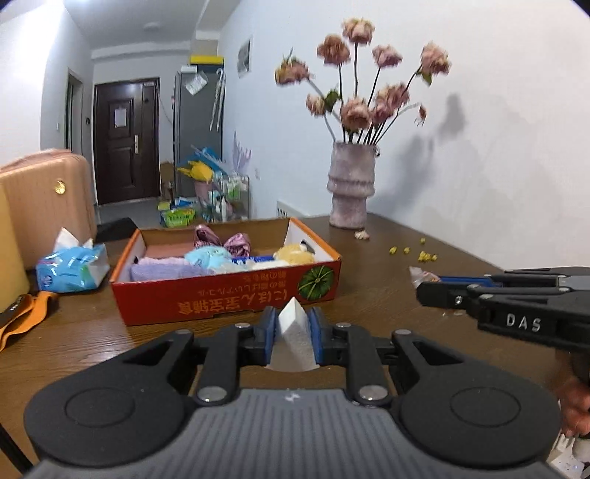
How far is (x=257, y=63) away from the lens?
1763mm

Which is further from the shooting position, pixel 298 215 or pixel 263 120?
pixel 263 120

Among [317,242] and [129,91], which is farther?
[129,91]

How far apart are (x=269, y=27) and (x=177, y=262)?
1.910 m

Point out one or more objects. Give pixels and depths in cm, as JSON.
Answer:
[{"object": "white foam wedge", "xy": [293, 341], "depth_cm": 12.9}, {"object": "red cardboard box", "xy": [229, 295], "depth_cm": 35.9}, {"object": "purple towel", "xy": [162, 269], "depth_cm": 37.7}, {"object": "blue tissue pack", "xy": [70, 269], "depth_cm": 36.4}, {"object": "light blue plush", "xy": [207, 256], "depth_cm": 46.1}, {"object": "yellow plush", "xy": [295, 254], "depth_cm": 44.3}]

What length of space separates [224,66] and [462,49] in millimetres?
2886

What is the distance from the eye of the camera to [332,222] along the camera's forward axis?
79.7cm

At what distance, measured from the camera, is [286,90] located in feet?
4.742

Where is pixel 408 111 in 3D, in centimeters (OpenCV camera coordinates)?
(36.5, -42.8, 74.5)

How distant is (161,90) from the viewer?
374.0 cm

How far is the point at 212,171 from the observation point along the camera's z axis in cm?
258.8

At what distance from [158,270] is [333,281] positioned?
0.264 m

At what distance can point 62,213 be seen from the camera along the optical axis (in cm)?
41.5

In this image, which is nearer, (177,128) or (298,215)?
(298,215)

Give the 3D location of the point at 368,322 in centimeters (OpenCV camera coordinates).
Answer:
(10.7, 11.0, 37.5)

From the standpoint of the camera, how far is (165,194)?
400.5 cm

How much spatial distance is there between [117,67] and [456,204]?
5139mm

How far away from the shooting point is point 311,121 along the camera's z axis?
1274 mm
